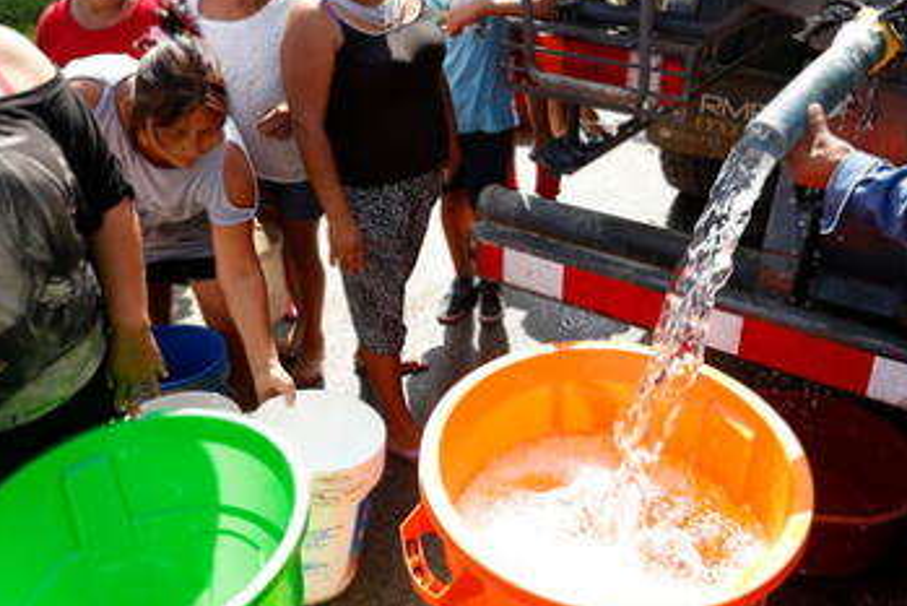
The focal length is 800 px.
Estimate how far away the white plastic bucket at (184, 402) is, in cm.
206.2
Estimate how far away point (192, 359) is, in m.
2.553
